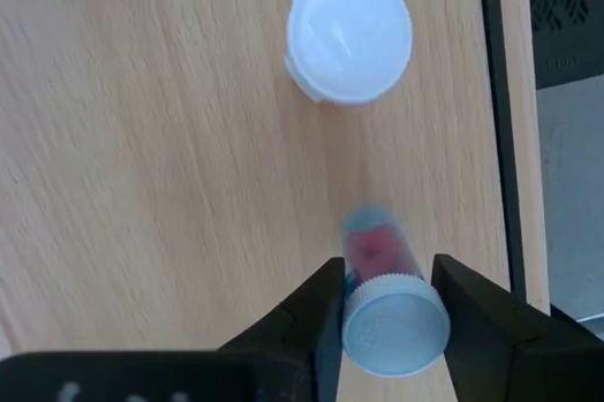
What's the straight-line gap from fingertip to the red-filled bottle seen at (386, 302)? -> about 0.024 m
